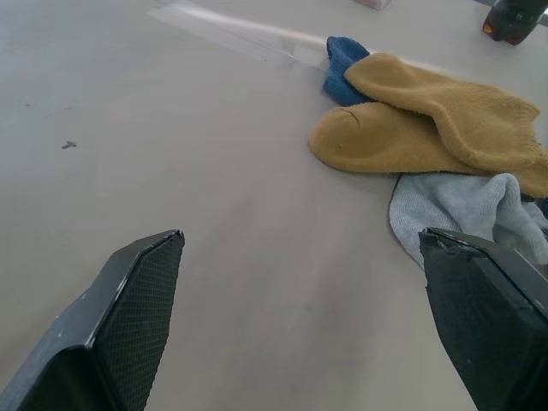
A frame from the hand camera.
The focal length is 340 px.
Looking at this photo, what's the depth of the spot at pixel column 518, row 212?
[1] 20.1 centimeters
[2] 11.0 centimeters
[1]
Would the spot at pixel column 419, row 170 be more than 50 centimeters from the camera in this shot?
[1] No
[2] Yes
[1]
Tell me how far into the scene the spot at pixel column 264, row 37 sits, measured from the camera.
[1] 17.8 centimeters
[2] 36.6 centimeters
[2]
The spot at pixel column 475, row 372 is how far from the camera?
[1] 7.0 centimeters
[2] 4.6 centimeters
[1]
